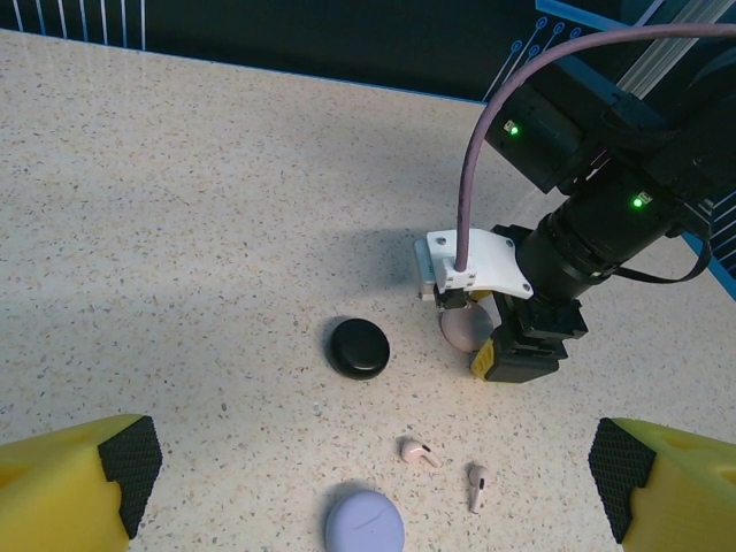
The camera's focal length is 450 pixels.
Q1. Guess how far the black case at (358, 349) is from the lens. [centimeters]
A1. Close to 34.0 centimeters.

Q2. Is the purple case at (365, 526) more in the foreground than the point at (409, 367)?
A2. yes

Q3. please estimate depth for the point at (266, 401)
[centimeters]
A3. Depth: 31.0 centimeters.

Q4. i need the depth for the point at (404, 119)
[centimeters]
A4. About 59.2 centimeters.

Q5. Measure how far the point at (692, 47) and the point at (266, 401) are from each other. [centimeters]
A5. It comes to 84.8 centimeters.

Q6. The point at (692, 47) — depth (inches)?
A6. The depth is 28.1 inches.

